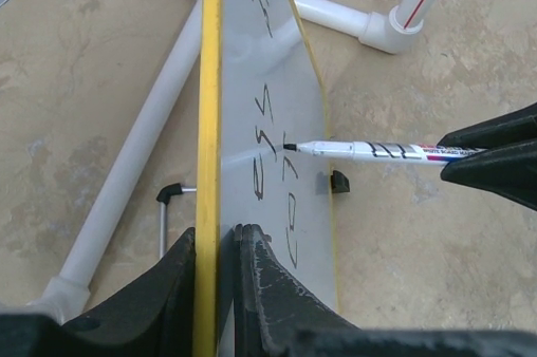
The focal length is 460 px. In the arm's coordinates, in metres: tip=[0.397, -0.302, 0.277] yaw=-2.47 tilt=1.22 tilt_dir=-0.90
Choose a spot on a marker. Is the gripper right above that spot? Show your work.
Marker: pixel (445, 156)
Where the gripper would land: (224, 232)
Offset right in the picture ≈ 0.115 m
Offset up in the picture ≈ 0.058 m
Picture right, in the arm's axes = (cos(yaw), sin(yaw)) = (cos(-2.47), sin(-2.47)) = (-0.783, -0.622)
Picture up, in the arm's axes = (-sin(yaw), cos(yaw)) = (0.622, -0.783)
Move = offset right × picture right + offset up × picture up = 0.115 × (-0.783, -0.622) + 0.058 × (0.622, -0.783) = (-0.054, -0.117) m
New position = tip + move = (0.397, -0.302) + (-0.054, -0.117) = (0.343, -0.419) m
Distance to move = √((-0.054)² + (-0.117)²) = 0.129 m
Lined up (within 0.02 m)? 0.129 ≥ 0.02, so no
